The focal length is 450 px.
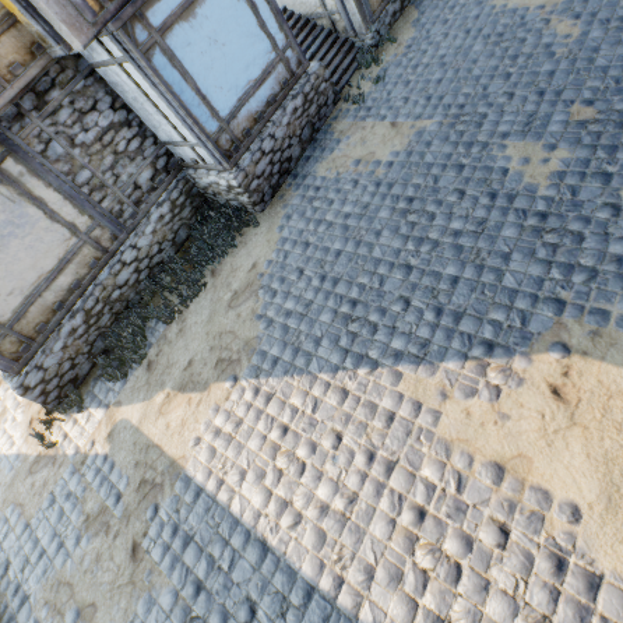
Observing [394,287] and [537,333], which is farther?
[394,287]

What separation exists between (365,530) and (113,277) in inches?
247

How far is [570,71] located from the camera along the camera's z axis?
6.81m

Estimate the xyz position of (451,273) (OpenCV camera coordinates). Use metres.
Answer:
(1.93, -0.56, 6.10)

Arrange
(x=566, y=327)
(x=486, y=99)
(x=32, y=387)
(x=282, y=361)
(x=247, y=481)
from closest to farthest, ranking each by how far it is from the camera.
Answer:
1. (x=566, y=327)
2. (x=247, y=481)
3. (x=282, y=361)
4. (x=486, y=99)
5. (x=32, y=387)

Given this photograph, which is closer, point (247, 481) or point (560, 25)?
point (247, 481)

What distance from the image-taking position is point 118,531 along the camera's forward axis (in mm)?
6655

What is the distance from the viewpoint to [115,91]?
768 cm

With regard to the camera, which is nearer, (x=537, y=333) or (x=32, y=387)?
(x=537, y=333)

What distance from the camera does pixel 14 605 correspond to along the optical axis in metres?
6.88

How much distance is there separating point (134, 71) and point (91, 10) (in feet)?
3.56

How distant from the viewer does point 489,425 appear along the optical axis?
5.01 metres

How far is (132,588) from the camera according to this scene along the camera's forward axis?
6.13m

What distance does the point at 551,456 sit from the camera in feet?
15.2

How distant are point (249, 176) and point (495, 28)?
5.68m

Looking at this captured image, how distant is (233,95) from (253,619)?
7693 millimetres

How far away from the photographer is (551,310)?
525 centimetres

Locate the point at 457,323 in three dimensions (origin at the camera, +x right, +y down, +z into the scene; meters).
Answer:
(1.85, 0.12, 5.73)

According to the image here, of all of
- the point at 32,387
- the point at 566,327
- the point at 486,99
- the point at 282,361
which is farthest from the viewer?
the point at 32,387

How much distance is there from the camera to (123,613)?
237 inches

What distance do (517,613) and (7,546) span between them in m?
7.40

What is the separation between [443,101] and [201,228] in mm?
5432

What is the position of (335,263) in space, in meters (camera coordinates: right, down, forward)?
(0.40, -0.82, 7.18)
